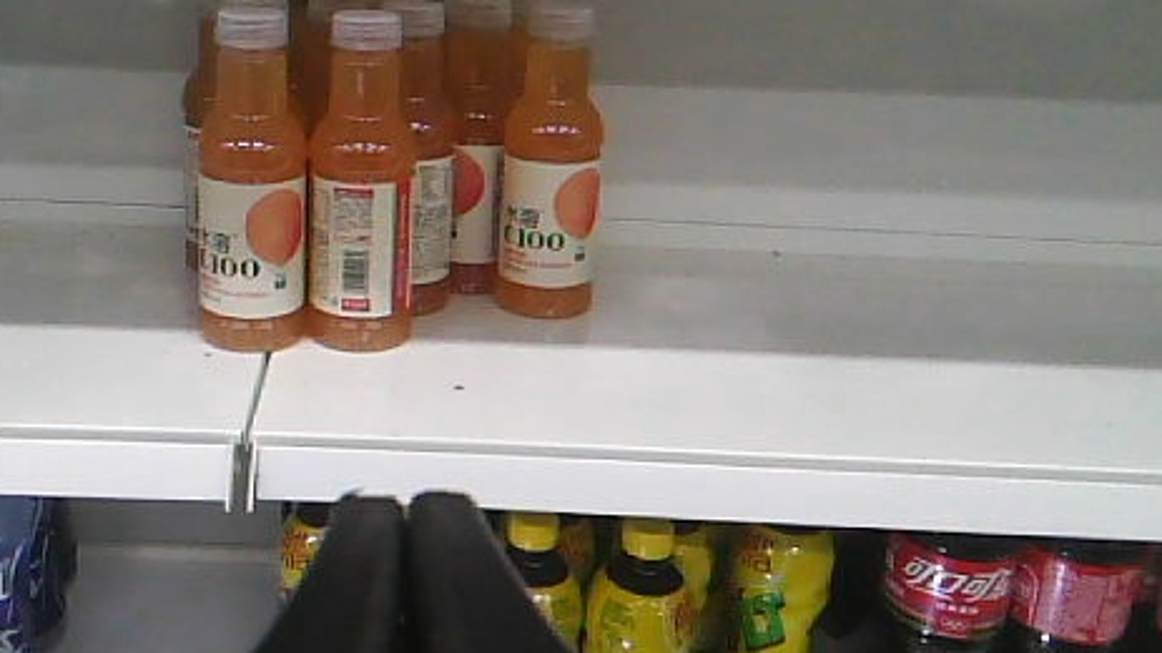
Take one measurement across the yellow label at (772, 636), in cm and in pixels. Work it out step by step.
Real size ≈ 5.3 cm
Endpoints: (729, 631), (809, 641)
Apparent size = √((809 - 729)² + (641 - 631)²) = 81 px
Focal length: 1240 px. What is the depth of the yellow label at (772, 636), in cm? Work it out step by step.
Depth = focal length · real size / apparent size = 1240 · 5.3 / 81 = 81.1 cm
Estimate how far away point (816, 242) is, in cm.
95.4
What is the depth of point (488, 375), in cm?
72.0
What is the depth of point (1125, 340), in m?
0.809
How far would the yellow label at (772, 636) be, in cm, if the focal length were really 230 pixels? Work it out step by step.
Depth = focal length · real size / apparent size = 230 · 5.3 / 81 = 15.0 cm
